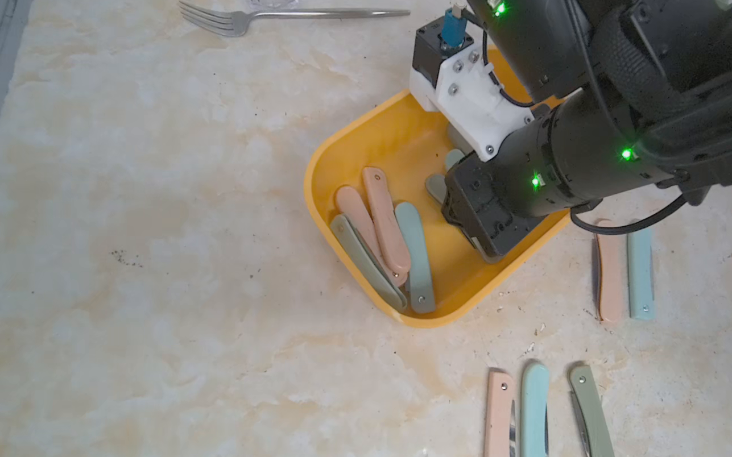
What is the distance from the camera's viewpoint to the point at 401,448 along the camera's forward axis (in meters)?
0.287

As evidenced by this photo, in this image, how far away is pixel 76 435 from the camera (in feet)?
0.926

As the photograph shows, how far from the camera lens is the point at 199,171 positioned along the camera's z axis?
357 millimetres

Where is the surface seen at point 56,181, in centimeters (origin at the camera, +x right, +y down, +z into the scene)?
(-24.9, -3.4, 34.6)

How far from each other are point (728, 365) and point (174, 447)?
0.493 m

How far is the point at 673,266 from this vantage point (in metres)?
0.356

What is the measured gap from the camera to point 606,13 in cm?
15.0

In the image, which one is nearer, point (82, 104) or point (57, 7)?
point (82, 104)

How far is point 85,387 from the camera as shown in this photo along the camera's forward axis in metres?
0.293

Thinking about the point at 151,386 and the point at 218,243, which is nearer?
the point at 151,386

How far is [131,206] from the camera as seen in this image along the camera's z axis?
1.123ft

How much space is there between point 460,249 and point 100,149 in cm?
32.1

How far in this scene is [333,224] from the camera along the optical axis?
0.329m

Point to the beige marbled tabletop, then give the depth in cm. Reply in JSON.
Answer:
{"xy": [149, 350], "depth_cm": 30.4}

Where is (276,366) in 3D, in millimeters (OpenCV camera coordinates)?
(-69, 104, 305)

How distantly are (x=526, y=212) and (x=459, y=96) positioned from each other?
0.084 m

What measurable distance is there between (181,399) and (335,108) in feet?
0.885

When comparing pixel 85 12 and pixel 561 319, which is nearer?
pixel 561 319
